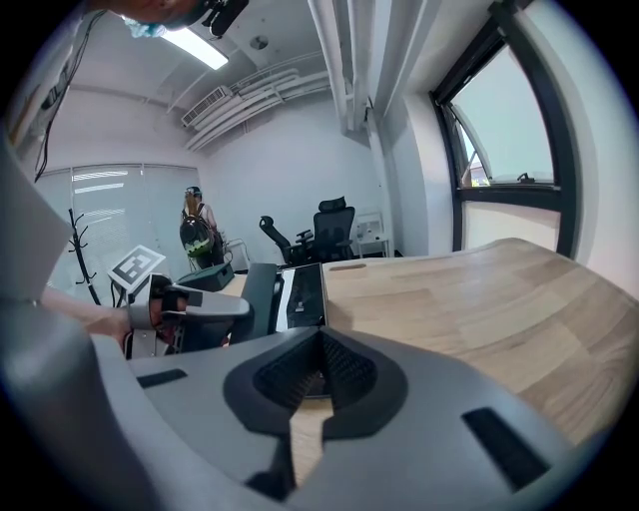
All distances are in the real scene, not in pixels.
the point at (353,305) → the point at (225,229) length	304 centimeters.
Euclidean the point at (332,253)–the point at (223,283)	123 centimeters.
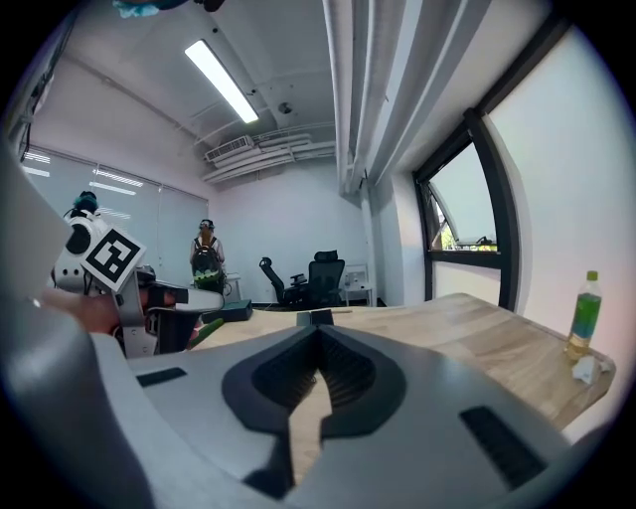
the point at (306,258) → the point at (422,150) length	212 centimeters.
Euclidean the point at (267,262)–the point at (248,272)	80 centimeters.
